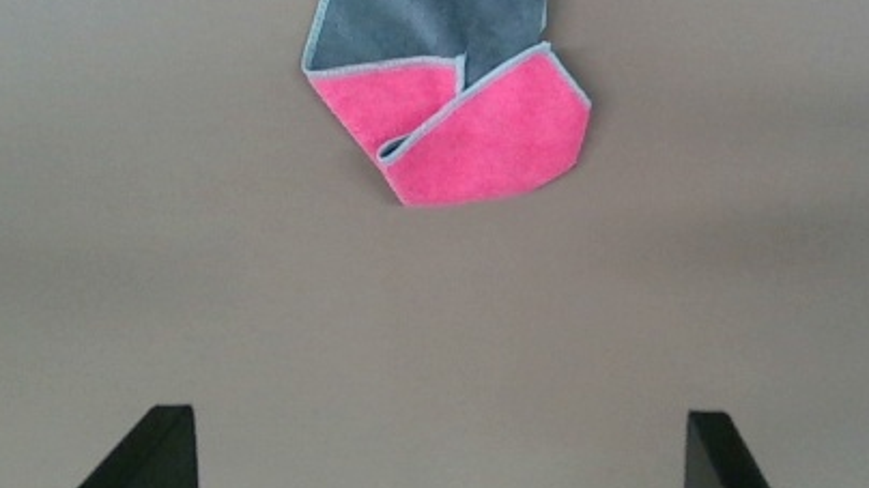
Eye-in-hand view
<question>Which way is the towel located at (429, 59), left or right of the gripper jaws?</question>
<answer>Left.</answer>
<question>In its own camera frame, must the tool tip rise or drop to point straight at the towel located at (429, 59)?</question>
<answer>Up.</answer>
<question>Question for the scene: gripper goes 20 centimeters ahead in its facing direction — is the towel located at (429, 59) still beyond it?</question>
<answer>Yes.</answer>
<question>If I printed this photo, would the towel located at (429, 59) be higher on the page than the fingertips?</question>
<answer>Yes.</answer>
